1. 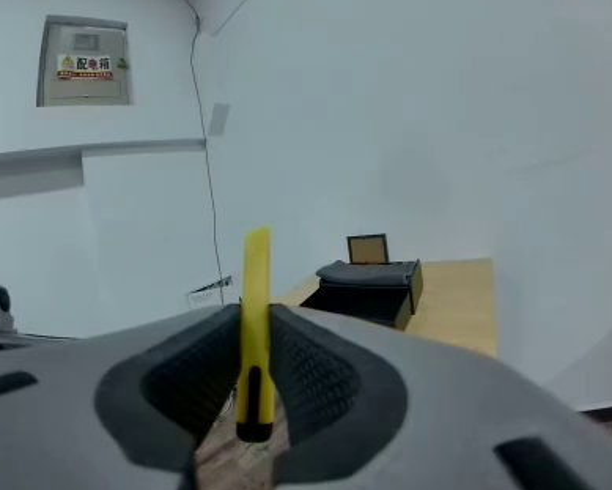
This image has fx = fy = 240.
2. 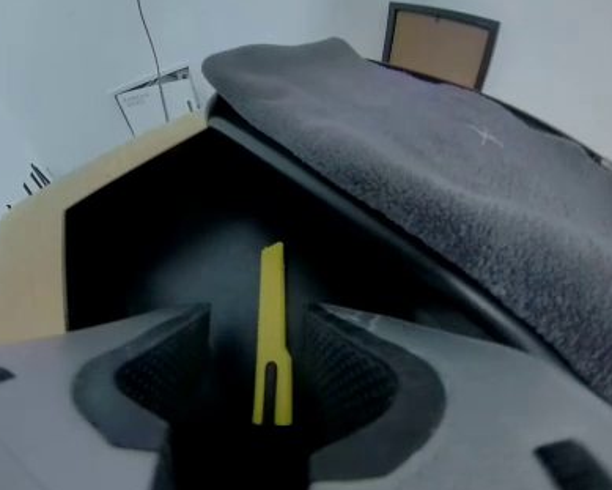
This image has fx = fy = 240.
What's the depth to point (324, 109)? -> It's roughly 8.8 cm from the lens.
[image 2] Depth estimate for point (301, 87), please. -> Its depth is about 9.9 cm.
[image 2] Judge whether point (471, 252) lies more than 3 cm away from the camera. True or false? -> true
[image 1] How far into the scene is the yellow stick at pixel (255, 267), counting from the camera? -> Close to 11.7 cm.
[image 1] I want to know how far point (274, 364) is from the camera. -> Roughly 11.0 cm from the viewpoint.
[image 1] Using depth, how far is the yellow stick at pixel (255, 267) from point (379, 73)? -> The distance is about 83.1 cm.
